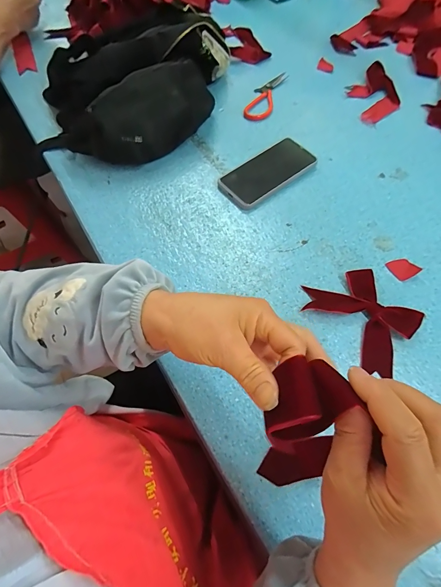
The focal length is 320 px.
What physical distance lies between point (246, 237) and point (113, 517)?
0.368m

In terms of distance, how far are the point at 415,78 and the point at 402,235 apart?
41.6 centimetres

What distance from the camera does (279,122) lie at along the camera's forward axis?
59.2 cm

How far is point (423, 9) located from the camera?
720mm

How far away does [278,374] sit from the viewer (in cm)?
21.3

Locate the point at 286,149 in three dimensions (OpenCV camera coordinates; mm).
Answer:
(112, -244, 536)

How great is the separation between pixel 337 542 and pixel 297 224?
395 millimetres

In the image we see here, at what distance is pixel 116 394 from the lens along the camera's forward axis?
0.450 metres

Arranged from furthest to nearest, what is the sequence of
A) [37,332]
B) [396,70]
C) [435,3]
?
[435,3] → [396,70] → [37,332]

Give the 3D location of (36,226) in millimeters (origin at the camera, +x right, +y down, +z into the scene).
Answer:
(-558, -203, 960)

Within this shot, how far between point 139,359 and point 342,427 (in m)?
0.169

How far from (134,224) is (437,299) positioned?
0.447 m

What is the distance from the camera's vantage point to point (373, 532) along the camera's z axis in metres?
0.168

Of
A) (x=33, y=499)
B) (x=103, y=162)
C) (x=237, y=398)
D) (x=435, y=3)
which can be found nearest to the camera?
(x=33, y=499)

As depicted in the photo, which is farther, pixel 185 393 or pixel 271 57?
pixel 271 57

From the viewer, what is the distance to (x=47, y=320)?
0.884 ft

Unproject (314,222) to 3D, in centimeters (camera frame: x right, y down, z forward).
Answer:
(14.5, -11.0, 48.9)

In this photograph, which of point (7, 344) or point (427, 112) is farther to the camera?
point (427, 112)

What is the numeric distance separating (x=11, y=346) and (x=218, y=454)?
23.3 cm

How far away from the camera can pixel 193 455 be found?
1.416 feet

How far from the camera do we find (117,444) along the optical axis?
0.290 m

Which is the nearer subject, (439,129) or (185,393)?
(185,393)

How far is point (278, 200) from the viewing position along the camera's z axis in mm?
508
